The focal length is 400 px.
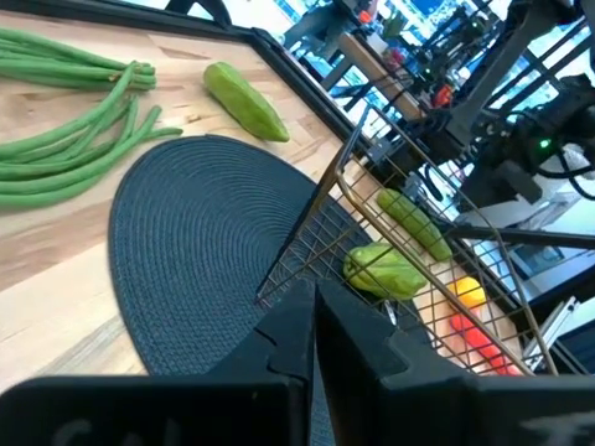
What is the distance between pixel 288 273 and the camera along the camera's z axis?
370 millimetres

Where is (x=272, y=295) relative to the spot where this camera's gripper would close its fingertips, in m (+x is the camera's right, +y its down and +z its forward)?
(-0.026, 0.040, 0.225)

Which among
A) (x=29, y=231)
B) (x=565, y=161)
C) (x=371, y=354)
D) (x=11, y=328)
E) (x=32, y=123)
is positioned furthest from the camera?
(x=565, y=161)

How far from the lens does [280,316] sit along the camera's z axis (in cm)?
8.1

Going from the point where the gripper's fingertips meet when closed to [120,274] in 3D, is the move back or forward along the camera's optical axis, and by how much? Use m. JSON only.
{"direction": "forward", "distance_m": 0.139}

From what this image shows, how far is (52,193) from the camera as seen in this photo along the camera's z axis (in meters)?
0.25

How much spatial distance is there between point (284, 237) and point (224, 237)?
3.21 inches

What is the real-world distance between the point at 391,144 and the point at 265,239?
47.6 centimetres

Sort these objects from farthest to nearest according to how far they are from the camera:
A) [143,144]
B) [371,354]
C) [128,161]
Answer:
[143,144] → [128,161] → [371,354]

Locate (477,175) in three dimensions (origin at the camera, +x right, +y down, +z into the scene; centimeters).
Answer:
(25.1, -6.7, 57.6)

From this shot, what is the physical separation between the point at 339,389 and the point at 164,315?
19.6 cm

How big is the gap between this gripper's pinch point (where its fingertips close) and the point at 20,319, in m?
0.17

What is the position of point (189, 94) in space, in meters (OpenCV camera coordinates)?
(-0.127, -0.150, 0.463)

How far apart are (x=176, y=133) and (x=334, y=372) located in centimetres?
35.3

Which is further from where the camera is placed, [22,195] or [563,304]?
[563,304]

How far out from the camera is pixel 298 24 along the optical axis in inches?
136.64

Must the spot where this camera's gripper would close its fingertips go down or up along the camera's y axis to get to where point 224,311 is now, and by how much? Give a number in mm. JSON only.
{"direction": "down", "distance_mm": 44}

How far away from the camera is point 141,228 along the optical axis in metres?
0.28

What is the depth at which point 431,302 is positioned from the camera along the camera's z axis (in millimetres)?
556

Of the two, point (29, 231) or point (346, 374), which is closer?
point (346, 374)

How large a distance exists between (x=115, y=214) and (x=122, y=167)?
2.09 inches

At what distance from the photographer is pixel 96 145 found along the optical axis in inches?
11.86

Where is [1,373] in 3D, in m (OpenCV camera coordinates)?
(-0.135, 0.069, 0.173)

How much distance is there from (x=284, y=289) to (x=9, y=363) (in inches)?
8.38

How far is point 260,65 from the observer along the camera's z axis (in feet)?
2.36

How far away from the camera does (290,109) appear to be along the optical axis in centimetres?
67.6
